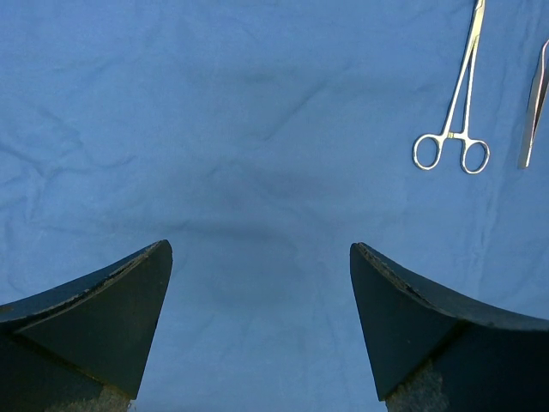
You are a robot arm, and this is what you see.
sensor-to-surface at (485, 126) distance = 12 in.
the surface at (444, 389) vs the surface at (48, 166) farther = The surface at (48, 166).
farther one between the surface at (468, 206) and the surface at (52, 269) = The surface at (468, 206).
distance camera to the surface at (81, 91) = 10 in.
